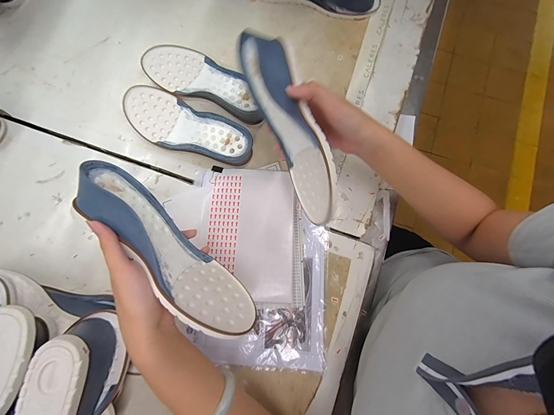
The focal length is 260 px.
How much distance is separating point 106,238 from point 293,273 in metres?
0.255

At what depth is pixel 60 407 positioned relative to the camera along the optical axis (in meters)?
0.252

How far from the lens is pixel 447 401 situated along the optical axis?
0.647 ft

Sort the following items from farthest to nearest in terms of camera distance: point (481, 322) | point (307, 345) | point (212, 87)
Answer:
point (212, 87), point (307, 345), point (481, 322)

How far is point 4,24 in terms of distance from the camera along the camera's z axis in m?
0.481

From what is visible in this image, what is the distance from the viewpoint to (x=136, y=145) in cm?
45.2

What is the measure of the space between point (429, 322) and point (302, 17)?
0.553 m

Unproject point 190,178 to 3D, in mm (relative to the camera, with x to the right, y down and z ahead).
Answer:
(-149, -50, 441)

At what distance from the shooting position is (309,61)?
48.1cm

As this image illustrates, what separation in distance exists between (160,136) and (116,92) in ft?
0.421

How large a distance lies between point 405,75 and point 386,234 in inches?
11.65

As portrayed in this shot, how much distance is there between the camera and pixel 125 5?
0.494 meters

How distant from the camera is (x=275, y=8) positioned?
19.75 inches

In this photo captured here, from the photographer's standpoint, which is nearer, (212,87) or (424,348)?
(424,348)

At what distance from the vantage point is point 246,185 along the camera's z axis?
425 mm

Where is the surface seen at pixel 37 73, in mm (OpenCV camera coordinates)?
(-439, -246, 469)

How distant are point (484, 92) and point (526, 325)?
163.2 cm

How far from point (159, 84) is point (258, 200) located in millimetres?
278

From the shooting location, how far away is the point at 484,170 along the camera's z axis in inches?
50.90

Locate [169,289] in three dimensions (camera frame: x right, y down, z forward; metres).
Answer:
(-0.110, 0.084, 0.262)

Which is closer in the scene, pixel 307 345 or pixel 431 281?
pixel 431 281

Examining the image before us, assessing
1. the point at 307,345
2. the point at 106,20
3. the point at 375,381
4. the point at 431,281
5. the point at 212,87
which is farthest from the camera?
the point at 106,20
